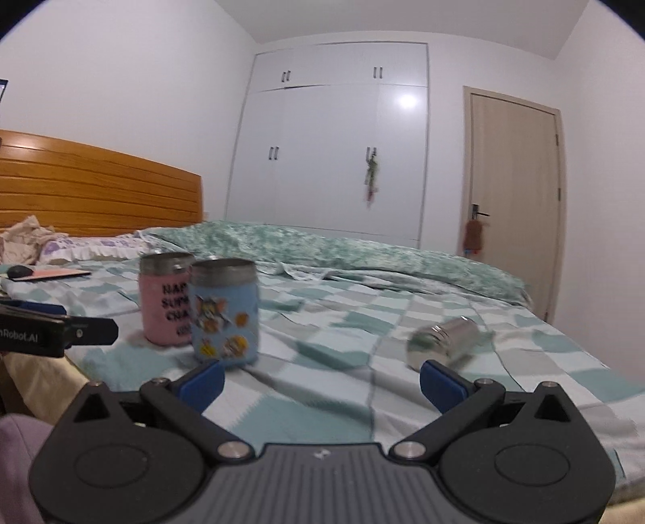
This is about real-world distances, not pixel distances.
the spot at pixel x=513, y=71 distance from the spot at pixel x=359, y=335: 2.85 meters
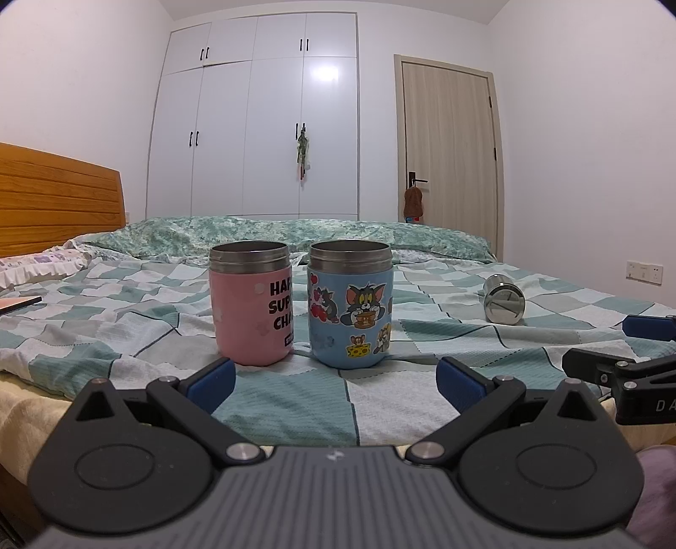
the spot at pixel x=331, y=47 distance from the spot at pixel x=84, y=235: 2.28 meters
